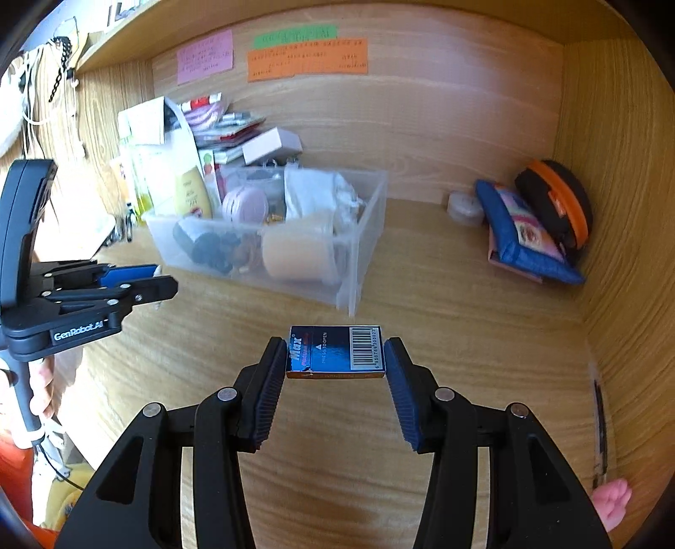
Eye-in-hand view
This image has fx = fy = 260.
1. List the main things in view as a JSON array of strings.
["small box", "black gripper jaws", "second handheld gripper", "clear plastic bin", "paper notes", "packet", "zip case", "wooden surface"]
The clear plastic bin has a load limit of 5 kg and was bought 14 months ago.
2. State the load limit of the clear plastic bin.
5 kg
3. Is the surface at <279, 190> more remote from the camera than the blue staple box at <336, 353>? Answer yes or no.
Yes.
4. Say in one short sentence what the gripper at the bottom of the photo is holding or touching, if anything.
It is holding a small box between its two jaws.
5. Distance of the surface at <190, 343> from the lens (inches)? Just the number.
7.8
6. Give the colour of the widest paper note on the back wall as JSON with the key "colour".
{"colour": "orange"}
